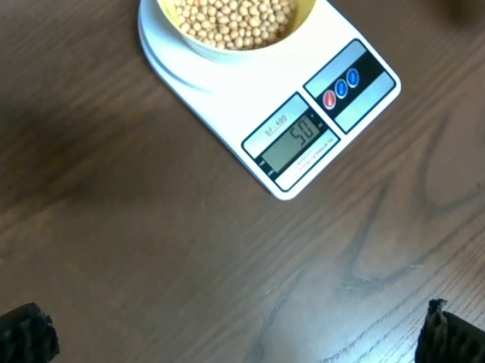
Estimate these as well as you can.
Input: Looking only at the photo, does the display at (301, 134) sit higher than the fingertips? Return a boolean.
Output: true
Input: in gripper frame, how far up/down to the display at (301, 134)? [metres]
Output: down: 0.026 meters
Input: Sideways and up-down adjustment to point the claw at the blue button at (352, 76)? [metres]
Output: right: 0.097 meters and up: 0.016 meters
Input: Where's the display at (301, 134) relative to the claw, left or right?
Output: right
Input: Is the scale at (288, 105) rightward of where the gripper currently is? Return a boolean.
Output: true
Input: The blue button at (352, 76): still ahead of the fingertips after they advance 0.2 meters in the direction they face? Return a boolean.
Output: true
